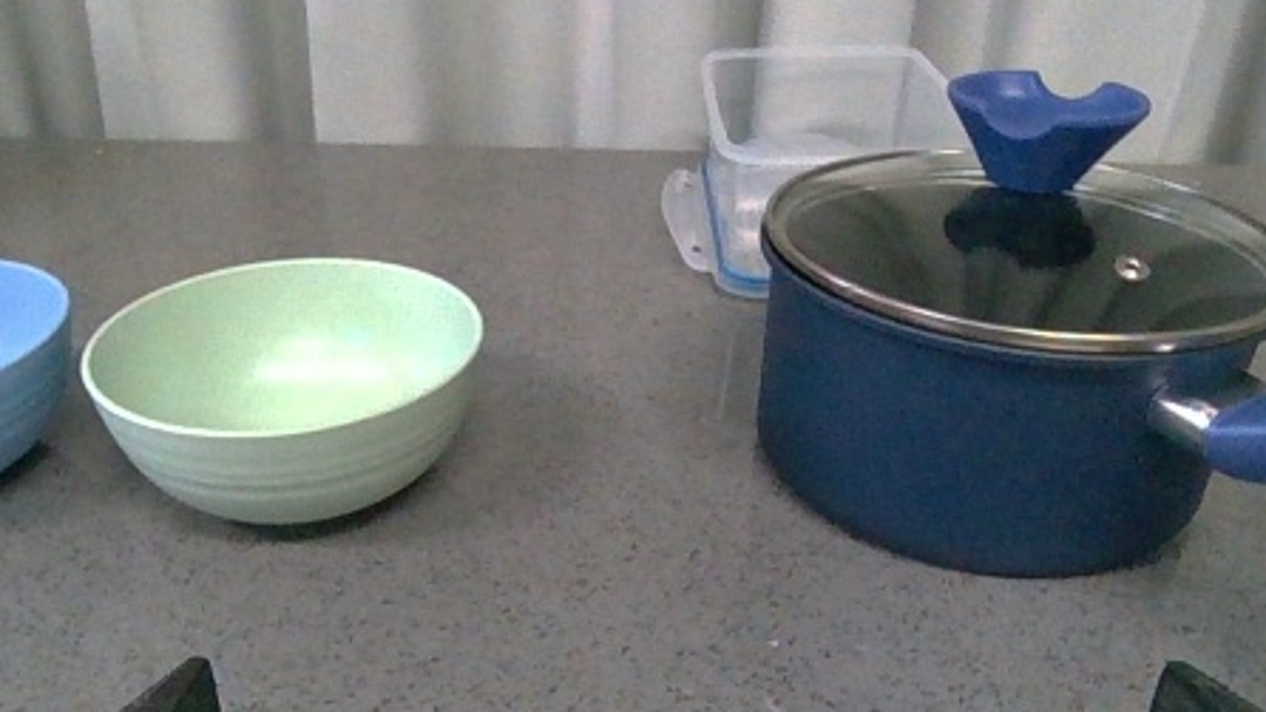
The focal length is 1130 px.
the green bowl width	12.4 centimeters
